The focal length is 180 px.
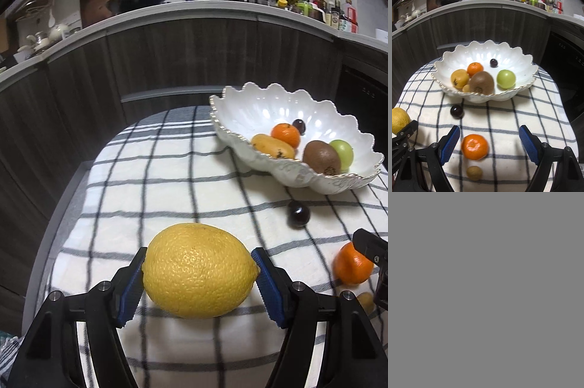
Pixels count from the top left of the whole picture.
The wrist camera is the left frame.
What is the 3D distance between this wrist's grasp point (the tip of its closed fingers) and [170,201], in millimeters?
97

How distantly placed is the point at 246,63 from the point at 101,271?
0.801m

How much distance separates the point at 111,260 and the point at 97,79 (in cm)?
81.7

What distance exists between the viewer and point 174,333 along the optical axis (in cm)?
11.8

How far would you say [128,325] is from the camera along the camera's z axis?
0.122 metres

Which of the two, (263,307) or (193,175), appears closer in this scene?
(263,307)

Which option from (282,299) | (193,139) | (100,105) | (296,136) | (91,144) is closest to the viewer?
(282,299)

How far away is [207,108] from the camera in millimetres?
393

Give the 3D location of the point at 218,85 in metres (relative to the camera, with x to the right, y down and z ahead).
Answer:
(0.102, -0.458, 0.677)

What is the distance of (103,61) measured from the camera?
56.2cm

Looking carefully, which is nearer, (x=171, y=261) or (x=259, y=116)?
(x=171, y=261)

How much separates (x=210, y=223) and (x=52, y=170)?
3.048 ft

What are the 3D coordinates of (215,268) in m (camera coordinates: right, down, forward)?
(0.009, 0.031, 0.073)

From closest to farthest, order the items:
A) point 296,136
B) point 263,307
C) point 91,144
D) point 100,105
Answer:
point 263,307
point 296,136
point 100,105
point 91,144

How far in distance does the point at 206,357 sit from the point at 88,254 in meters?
0.157

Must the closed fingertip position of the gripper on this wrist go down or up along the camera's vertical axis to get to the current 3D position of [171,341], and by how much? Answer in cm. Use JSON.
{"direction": "down", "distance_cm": 7.8}

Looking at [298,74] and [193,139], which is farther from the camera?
[298,74]

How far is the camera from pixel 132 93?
0.700m

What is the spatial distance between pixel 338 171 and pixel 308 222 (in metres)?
0.079

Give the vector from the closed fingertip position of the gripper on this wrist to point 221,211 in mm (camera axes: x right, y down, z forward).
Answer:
(26, -22, 72)

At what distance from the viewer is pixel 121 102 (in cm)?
72.4

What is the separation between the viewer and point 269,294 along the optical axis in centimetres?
7.1

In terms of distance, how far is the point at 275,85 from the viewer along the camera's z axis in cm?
31.3

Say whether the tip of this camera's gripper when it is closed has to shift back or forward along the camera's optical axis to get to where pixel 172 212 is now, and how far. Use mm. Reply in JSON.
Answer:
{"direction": "forward", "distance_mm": 75}

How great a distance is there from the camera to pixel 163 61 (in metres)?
0.594

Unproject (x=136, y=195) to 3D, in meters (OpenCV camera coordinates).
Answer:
(-0.072, 0.001, 0.224)

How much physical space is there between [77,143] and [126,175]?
89.3cm
